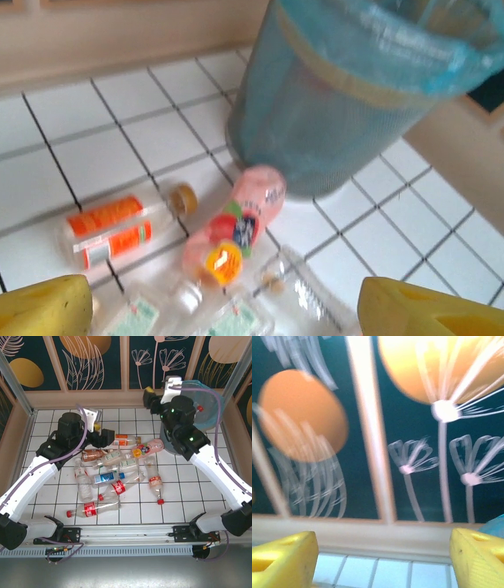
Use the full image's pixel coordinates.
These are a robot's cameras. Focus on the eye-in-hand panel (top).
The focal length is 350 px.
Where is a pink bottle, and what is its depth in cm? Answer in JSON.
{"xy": [244, 217], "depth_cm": 40.4}
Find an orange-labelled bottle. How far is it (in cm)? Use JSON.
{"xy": [116, 226], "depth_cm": 35.8}
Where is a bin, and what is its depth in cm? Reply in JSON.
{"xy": [319, 120], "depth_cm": 38.3}
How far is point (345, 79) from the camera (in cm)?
31.9
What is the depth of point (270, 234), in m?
0.472
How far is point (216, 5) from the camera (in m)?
0.638
